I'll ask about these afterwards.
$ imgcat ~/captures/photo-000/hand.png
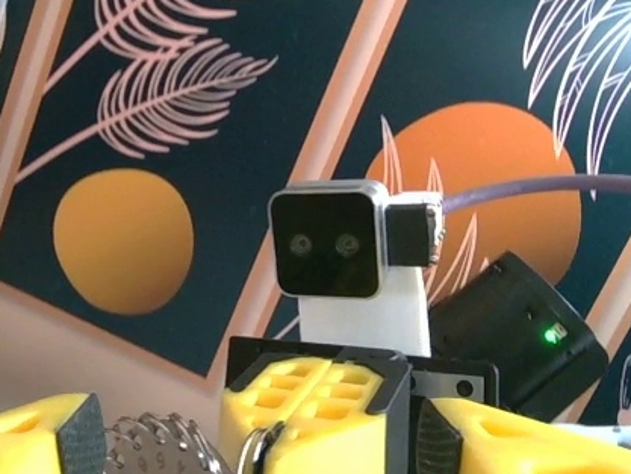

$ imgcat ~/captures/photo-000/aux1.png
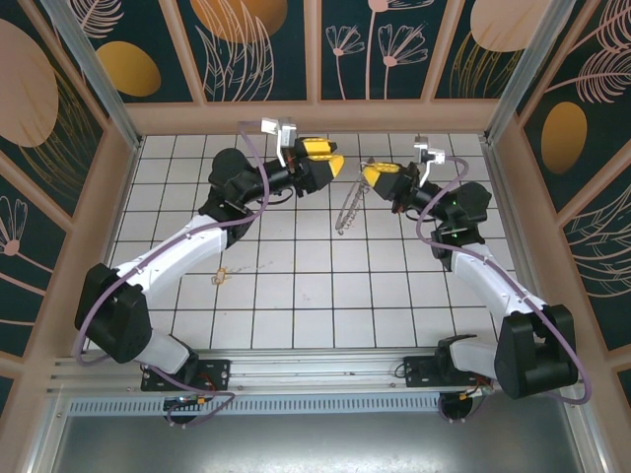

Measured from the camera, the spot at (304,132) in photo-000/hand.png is twenty-six inches away.
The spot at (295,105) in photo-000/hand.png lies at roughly twenty-six inches from the camera.
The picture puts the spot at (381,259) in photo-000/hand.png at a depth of nine inches.
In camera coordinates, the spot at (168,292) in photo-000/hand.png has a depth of twenty-eight inches.
